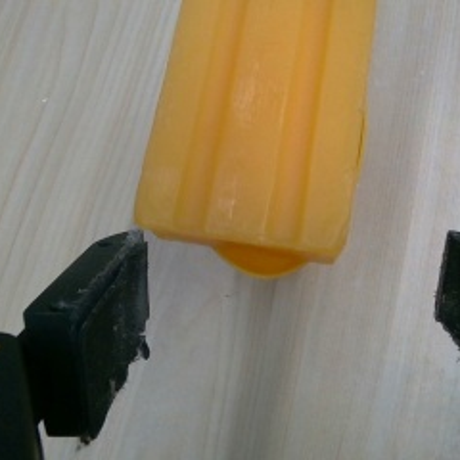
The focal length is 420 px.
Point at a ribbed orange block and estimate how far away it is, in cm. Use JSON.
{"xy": [250, 175], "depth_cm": 13.3}
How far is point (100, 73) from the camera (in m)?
0.25
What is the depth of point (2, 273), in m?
0.23
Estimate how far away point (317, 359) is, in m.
0.20
